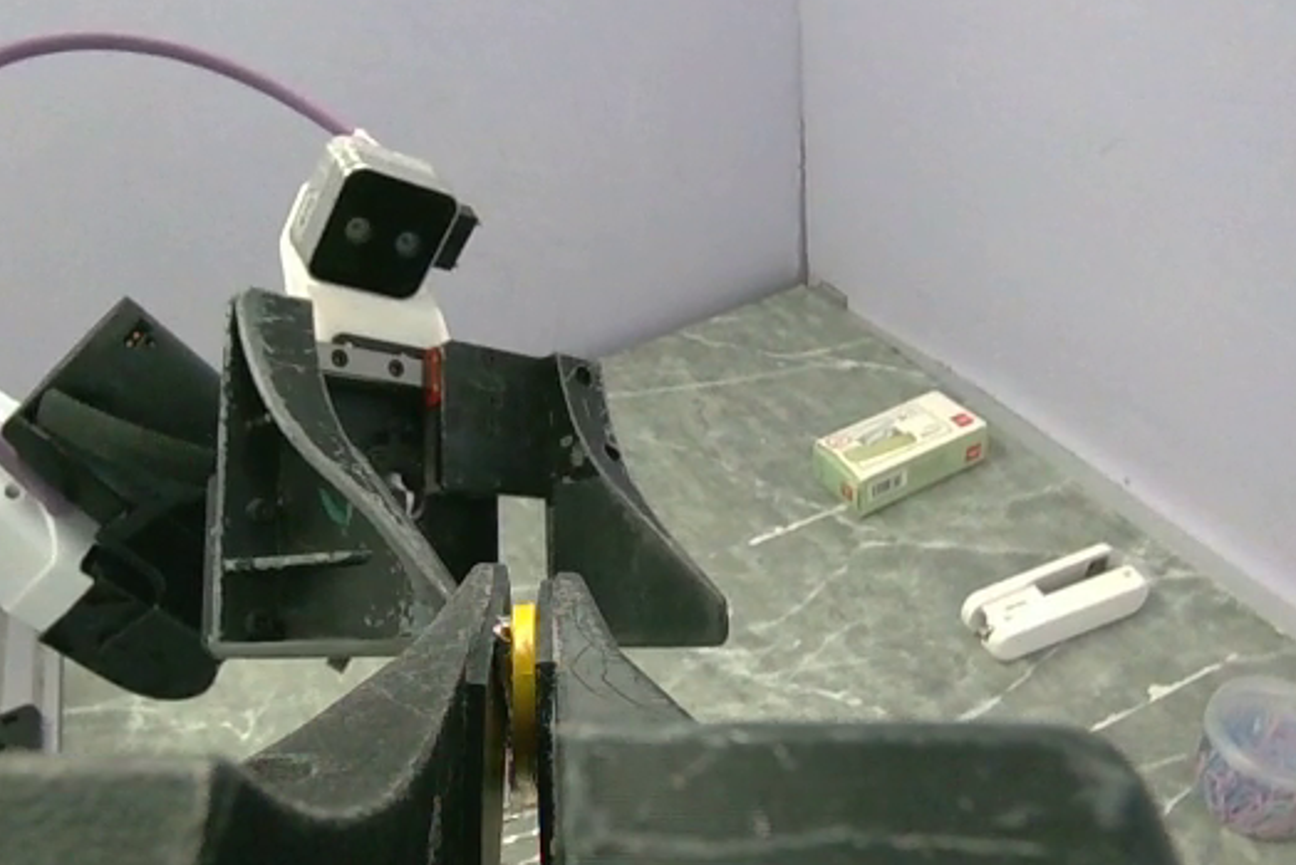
1. quick one: in the image, would the small box at [915, 444] go down or up to get to the white clip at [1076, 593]?
A. down
B. up
A
2. State which way the white clip must move sideways for it to be horizontally centred in the photo.
A. right
B. left
B
3. Is the small box at [915, 444] narrow enough relative to a 0.03 meters gripper opening?
A. Yes
B. No
B
4. I need to know whether the white clip is too wide for fingers that open to 0.02 meters. Is it?
A. Yes
B. No
A
